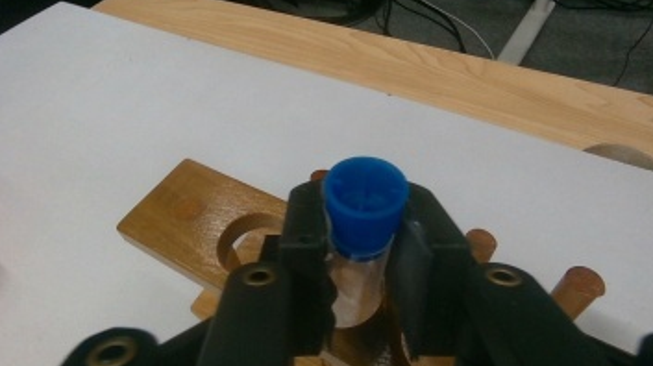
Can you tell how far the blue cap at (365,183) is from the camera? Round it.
8 centimetres or so.
